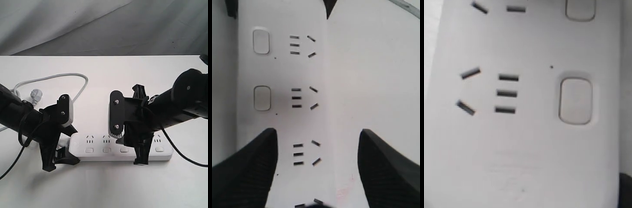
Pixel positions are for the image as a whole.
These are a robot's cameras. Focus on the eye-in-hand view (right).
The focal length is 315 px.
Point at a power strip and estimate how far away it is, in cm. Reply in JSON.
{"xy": [513, 134], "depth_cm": 11.0}
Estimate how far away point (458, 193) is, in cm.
10.5
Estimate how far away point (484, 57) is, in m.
0.122
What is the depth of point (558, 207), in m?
0.102
